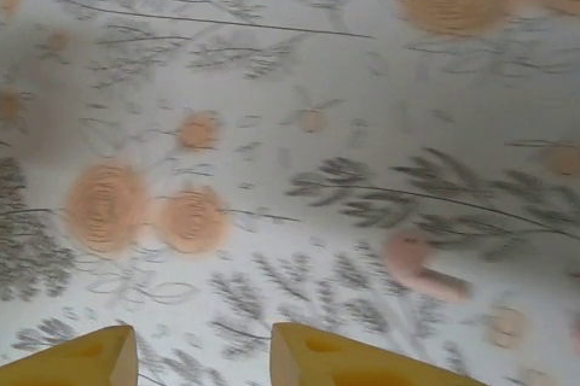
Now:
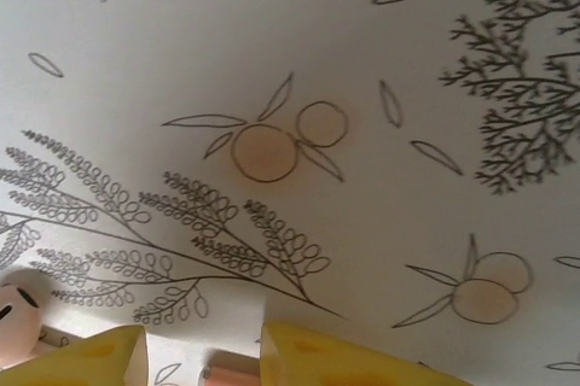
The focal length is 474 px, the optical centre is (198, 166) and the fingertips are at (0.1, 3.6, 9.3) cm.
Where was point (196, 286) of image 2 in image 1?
[525, 236]
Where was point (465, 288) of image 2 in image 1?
out of view
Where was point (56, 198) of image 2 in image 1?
[438, 183]
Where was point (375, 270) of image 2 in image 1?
out of view
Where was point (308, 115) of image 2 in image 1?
out of view
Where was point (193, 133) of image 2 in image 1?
[526, 149]
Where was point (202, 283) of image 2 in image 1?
[529, 234]
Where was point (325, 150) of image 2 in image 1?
out of view
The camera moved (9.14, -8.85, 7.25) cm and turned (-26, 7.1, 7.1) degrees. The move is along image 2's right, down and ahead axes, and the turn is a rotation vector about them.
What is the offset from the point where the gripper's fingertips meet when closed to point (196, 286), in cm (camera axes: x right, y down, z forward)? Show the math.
In image 1: (525, 236)
Lens distortion: small
Corrected for the turn = (525, 236) rotated by (26, -7.1, -7.1) degrees = (452, -19)
Shift in y = -19 - 286 = -305 px
Pixels from centre = -19 - 166 = -185 px
Depth = (focal length * move down - pixels from centre * move ahead) / shift = (474 * (-8.85) - (-185) * 7.25) / (-305) = (-4194.9 - (-1341.25)) / (-305) = -2853.65 / (-305) = 9.4 cm
Right of the camera = (x - centre x) * depth / focal length = (196 - 198) * 9.4 / 474 = 0.0 cm
Down from the camera = (y - centre y) * depth / focal length = (286 - 166) * 9.4 / 474 = 2.4 cm
Offset = (right, down, depth) - fingertips = (0.0, 2.4, 9.4) - (0.1, 3.6, 9.3) = (-0.1, -1.2, 0.1) cm
Would closing now pinch that exact spot? maybe
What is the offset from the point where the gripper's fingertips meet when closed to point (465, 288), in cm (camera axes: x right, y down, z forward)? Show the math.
In image 1: out of view, so can't triangulate
Depth by eye ≈ 8.4 cm
Right of the camera = (x - centre x) * depth / focal length = (465 - 198) * 8.4 / 474 = 4.7 cm
Down from the camera = (y - centre y) * depth / focal length = (288 - 166) * 8.4 / 474 = 2.2 cm
Offset = (right, down, depth) - fingertips = (4.7, 2.2, 8.4) - (0.1, 3.6, 9.3) = (4.6, -1.4, -0.9) cm
Would closing now pinch that exact spot? maybe
